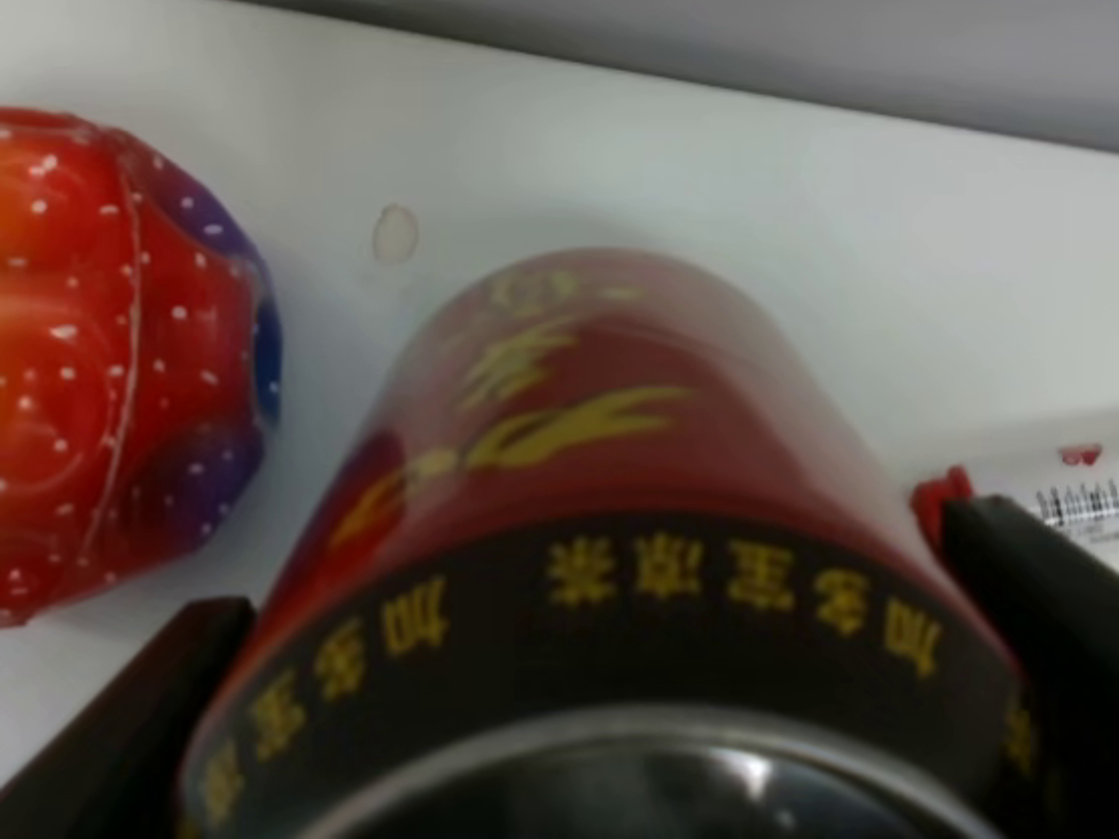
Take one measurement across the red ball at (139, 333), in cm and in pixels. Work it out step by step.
Real size ≈ 5.4 cm
Edges: (139, 141), (139, 570)
Size in pixels = 570 - 141 = 429 px
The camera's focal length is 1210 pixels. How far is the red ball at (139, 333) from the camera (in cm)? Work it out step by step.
Distance = focal length · real size / size in pixels = 1210 · 5.4 / 429 = 15.2 cm
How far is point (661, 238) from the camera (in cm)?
21.8
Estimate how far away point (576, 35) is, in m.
0.22
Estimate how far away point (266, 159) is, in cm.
22.3
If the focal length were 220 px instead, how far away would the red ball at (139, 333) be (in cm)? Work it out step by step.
Distance = focal length · real size / size in pixels = 220 · 5.4 / 429 = 2.8 cm
